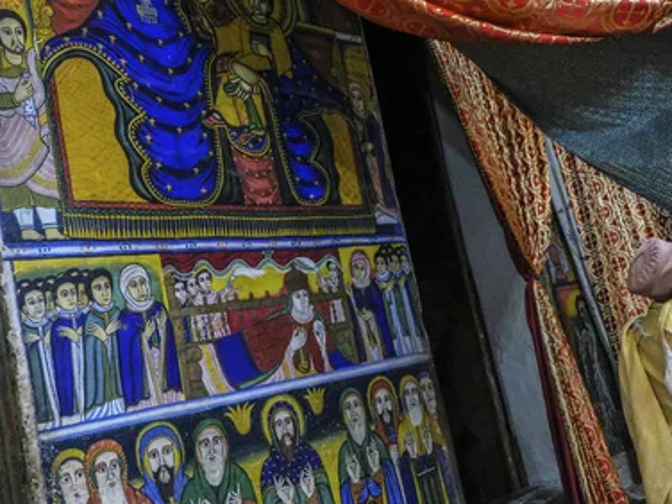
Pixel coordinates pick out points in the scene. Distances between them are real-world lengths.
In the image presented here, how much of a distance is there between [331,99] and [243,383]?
1358 millimetres

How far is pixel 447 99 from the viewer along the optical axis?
514cm

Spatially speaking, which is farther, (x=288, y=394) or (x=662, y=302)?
(x=288, y=394)

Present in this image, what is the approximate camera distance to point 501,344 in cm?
499

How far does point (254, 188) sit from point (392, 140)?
243 cm

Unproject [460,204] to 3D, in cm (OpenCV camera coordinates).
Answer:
(83, -32, 523)

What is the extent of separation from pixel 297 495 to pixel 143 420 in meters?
0.65

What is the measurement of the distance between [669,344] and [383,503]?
4.32 feet

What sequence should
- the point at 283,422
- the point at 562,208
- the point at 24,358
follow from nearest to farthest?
the point at 24,358 → the point at 283,422 → the point at 562,208

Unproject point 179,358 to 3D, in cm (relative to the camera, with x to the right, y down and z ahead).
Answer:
(-51, 35, 267)

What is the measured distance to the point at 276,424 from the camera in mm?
2855

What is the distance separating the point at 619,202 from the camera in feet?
15.4

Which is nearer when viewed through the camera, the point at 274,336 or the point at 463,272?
the point at 274,336

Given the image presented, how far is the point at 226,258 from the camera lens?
289 cm

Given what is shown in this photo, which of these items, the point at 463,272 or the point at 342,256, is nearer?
the point at 342,256

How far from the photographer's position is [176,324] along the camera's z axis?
2.69 m

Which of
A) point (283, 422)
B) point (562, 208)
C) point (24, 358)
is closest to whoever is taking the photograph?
point (24, 358)

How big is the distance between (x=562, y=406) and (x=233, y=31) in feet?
7.22

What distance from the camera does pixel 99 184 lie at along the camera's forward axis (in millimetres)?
2630

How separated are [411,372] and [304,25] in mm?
1585

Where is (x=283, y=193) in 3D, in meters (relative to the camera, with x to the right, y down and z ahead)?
(-0.21, -0.23, 3.15)

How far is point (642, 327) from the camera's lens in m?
2.47

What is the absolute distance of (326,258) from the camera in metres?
3.22
